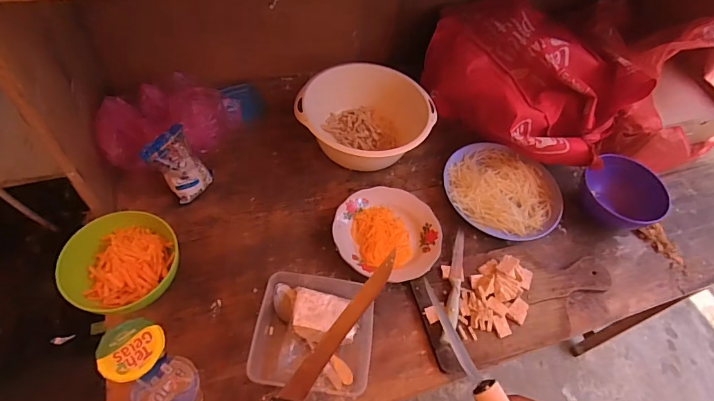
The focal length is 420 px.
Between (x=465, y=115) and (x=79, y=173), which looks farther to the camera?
(x=465, y=115)

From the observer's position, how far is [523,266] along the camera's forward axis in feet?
2.314

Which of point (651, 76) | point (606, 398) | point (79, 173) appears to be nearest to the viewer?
point (79, 173)

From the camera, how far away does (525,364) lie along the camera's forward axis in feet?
4.382

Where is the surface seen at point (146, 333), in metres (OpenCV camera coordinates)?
(-0.254, 0.160, 0.500)

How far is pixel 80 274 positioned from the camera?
22.63 inches

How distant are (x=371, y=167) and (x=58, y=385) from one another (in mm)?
1227

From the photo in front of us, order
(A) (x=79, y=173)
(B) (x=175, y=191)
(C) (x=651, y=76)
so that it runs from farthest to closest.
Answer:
(C) (x=651, y=76)
(B) (x=175, y=191)
(A) (x=79, y=173)

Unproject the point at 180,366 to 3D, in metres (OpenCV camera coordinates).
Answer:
(-0.209, 0.196, 0.491)

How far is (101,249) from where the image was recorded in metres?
0.599

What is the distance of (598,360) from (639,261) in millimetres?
836

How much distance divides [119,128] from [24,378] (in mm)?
1086

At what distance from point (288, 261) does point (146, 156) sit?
269mm

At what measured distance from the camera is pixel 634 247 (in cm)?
75.9

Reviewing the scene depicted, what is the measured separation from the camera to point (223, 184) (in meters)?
0.743

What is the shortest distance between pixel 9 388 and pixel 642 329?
6.742 feet

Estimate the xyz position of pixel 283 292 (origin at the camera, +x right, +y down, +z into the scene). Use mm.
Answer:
(-109, 137, 620)

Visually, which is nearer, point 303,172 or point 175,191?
point 175,191

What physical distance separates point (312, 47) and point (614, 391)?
55.23 inches

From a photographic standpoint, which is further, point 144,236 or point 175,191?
point 175,191

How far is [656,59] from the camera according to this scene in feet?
2.523

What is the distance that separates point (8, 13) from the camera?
0.459 metres

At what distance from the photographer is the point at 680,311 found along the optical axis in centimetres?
150.0
